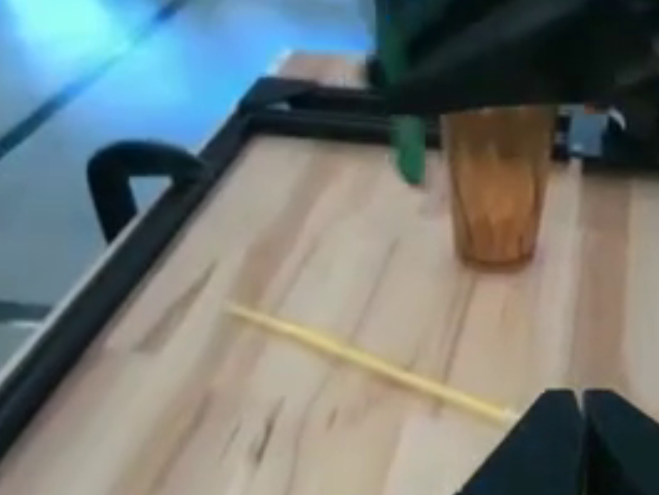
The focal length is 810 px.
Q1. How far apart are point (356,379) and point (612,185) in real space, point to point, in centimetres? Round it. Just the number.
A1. 31

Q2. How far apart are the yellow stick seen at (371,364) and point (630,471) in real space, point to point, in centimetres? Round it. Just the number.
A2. 47

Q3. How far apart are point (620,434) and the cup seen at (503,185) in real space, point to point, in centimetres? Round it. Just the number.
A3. 48

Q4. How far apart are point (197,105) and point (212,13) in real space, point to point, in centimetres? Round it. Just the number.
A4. 76

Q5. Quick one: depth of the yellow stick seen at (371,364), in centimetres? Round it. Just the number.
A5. 54

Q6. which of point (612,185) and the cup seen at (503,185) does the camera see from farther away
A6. point (612,185)

